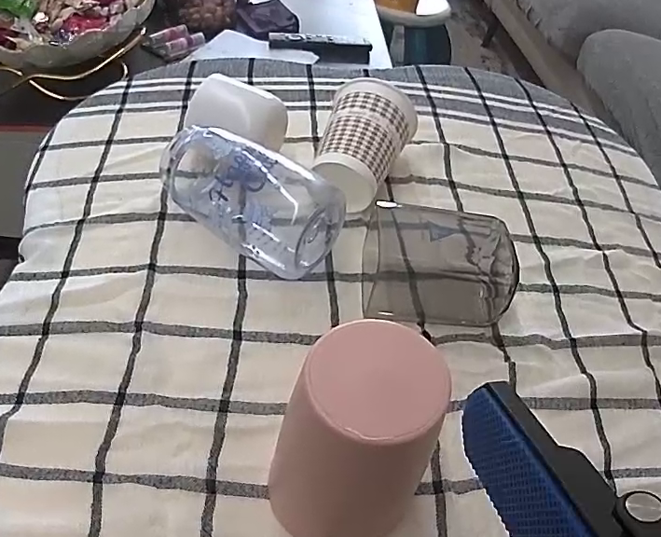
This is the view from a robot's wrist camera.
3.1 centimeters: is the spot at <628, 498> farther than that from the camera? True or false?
True.
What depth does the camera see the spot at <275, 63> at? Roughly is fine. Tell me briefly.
The spot at <275, 63> is at a depth of 60 centimeters.
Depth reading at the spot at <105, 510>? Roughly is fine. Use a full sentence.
Judging by eye, the spot at <105, 510> is 26 centimeters from the camera.
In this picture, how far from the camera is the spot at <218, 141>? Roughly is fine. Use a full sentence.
The range from the camera to the spot at <218, 141> is 37 centimeters.
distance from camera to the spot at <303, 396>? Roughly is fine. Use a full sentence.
The photo places the spot at <303, 396> at a depth of 21 centimeters.
